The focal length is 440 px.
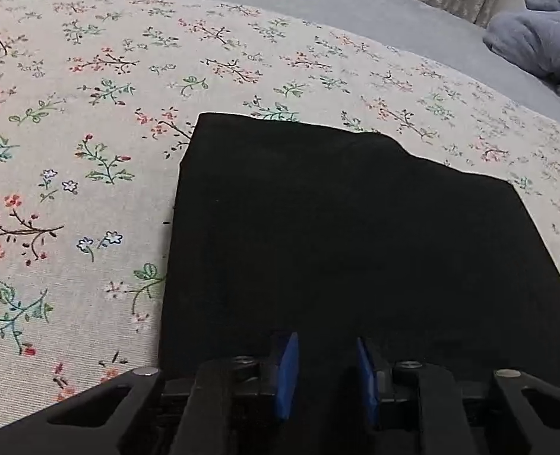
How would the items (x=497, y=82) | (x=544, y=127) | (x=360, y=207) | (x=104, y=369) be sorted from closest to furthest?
1. (x=104, y=369)
2. (x=360, y=207)
3. (x=544, y=127)
4. (x=497, y=82)

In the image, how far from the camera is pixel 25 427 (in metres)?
0.07

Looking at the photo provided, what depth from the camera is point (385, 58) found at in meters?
0.53

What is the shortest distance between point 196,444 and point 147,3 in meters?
0.50

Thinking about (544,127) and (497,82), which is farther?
(497,82)

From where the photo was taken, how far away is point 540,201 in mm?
352

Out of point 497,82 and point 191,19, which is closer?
point 191,19

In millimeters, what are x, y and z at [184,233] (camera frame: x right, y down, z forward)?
(-41, 3, 188)

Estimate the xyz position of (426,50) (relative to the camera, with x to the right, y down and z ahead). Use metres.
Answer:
(0.236, -0.298, 0.665)

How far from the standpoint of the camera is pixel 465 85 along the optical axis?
1.855 ft

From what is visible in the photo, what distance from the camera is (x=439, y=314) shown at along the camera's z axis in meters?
0.18

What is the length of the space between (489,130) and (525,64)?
67.6 centimetres

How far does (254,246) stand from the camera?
18.8 cm

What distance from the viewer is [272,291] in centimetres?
16.9

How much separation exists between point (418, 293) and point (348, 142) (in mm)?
110

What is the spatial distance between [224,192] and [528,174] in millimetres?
331

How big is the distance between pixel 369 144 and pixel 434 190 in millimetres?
49

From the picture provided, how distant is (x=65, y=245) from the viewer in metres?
0.18

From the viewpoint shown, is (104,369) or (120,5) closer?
(104,369)

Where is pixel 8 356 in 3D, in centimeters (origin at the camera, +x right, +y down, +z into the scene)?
(-10.2, 4.6, 13.6)

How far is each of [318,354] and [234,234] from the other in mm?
65

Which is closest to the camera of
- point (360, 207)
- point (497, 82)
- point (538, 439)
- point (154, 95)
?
point (538, 439)

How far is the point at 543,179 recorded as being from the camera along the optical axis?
39.4 centimetres
